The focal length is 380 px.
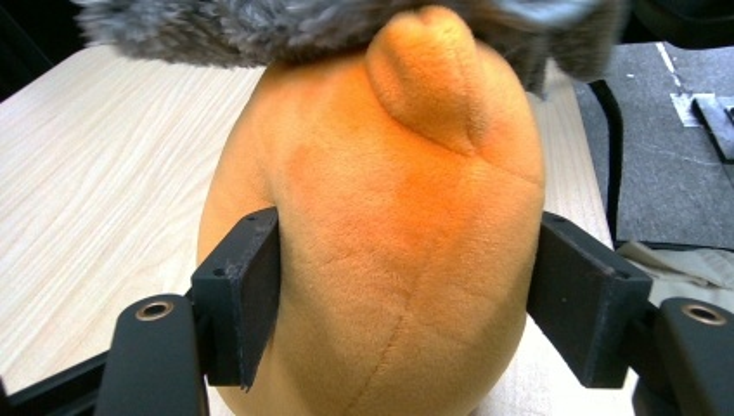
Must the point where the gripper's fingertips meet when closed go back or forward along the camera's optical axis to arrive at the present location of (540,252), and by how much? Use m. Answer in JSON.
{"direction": "back", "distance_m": 0.026}

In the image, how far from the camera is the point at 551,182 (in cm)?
21.2

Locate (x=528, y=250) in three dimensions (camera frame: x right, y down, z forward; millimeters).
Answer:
(35, 9, 80)

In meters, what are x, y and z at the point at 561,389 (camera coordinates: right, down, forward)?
(0.074, 0.069, 0.142)

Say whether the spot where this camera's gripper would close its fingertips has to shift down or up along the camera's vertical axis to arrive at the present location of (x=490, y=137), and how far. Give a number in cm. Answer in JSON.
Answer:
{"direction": "up", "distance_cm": 2.1}

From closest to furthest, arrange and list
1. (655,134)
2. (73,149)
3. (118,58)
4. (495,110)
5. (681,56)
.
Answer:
(495,110) < (73,149) < (118,58) < (655,134) < (681,56)

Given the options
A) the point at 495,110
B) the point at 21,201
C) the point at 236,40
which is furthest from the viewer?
the point at 21,201

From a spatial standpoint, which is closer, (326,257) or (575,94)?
(326,257)

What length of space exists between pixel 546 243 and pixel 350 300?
0.152 ft

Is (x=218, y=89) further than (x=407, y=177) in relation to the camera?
Yes

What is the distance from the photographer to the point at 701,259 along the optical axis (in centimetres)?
29.0

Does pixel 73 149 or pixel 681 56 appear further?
pixel 681 56

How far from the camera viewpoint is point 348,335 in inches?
2.97

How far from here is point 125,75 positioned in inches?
16.70

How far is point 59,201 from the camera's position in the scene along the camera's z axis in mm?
282

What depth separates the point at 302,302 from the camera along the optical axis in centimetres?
8.0

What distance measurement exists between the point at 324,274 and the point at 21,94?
0.565m

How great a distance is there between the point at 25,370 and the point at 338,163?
0.728 ft

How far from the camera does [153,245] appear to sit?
9.18 inches

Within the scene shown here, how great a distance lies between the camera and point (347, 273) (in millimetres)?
75

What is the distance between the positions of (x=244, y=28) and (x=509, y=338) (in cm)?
9.6

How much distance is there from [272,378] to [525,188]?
71 mm

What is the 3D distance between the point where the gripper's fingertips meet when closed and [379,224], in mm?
41

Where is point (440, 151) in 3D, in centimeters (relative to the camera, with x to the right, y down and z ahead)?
(1.4, -1.1, 7.3)

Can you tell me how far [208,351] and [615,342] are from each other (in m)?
0.073

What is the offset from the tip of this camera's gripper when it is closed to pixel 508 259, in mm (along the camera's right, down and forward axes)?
(19, 3, -37)

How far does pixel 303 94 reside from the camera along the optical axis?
8.5 centimetres
